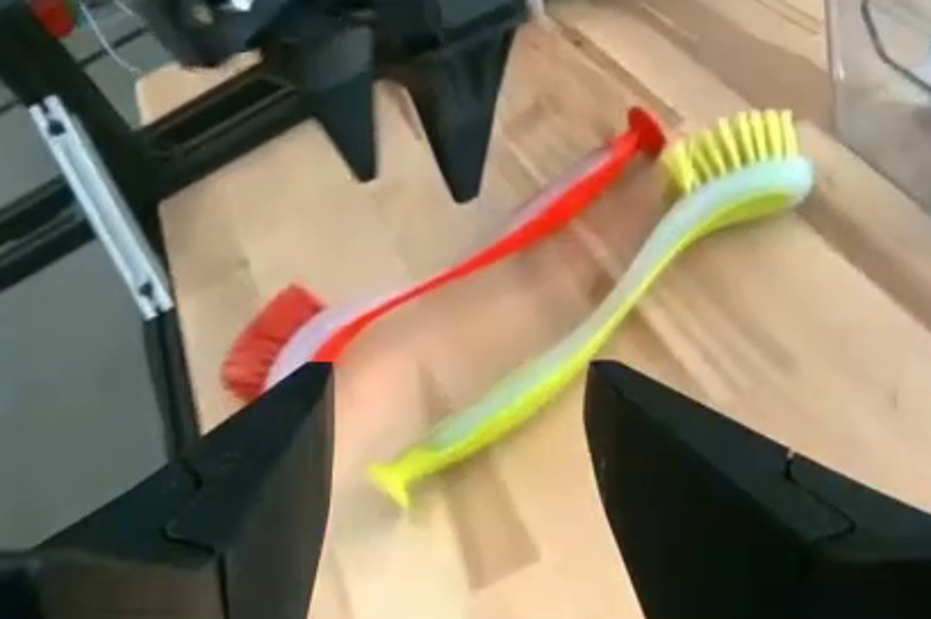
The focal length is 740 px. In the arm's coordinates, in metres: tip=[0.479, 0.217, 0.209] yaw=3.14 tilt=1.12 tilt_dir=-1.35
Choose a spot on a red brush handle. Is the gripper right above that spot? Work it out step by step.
Red brush handle: at (643, 139)
Going straight down, the gripper lands: below the picture
Gap right in the picture ≈ 0.042 m
Gap up in the picture ≈ 0.248 m
Picture right, in the arm's axes = (cos(yaw), sin(yaw)) = (cos(3.14), sin(3.14)) = (-1.000, 0.002)
Picture up, in the arm's axes = (-sin(yaw), cos(yaw)) = (-0.002, -1.000)
Move = gap right × picture right + gap up × picture up = 0.042 × (-1.000, 0.002) + 0.248 × (-0.002, -1.000) = (-0.042, -0.248) m
New position = tip + move = (0.479, 0.217) + (-0.042, -0.248) = (0.437, -0.031) m
Length of the move = √((-0.042)² + (-0.248)²) = 0.252 m
Lined up (within 0.02 m)? 0.252 ≥ 0.02, so no
